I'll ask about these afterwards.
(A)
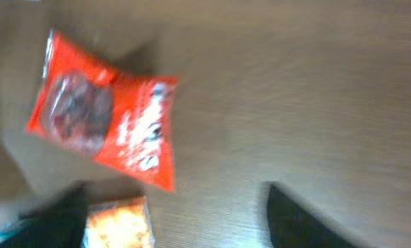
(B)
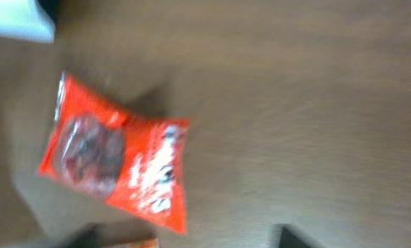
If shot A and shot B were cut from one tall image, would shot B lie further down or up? up
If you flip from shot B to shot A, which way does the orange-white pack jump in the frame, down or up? up
